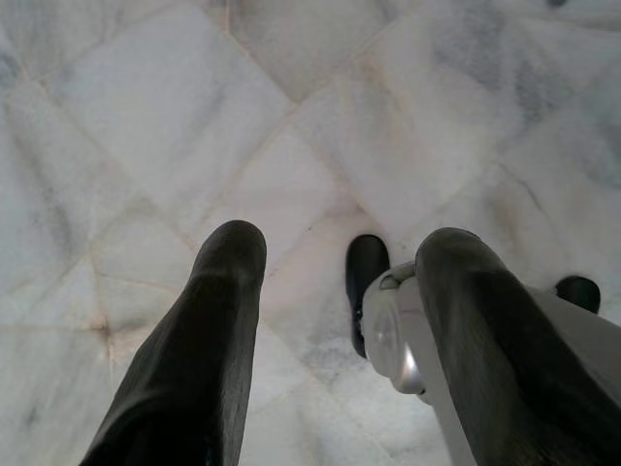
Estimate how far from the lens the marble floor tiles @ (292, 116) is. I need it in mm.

It's roughly 646 millimetres from the lens.

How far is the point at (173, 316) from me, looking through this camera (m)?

Depth: 0.066 metres.

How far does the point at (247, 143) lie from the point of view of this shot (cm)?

65.3 centimetres.

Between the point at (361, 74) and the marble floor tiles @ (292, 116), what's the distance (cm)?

roughly 13.0 centimetres

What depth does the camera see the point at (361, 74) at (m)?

The point at (361, 74) sits about 0.637 metres away.

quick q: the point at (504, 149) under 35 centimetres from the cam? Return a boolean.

false

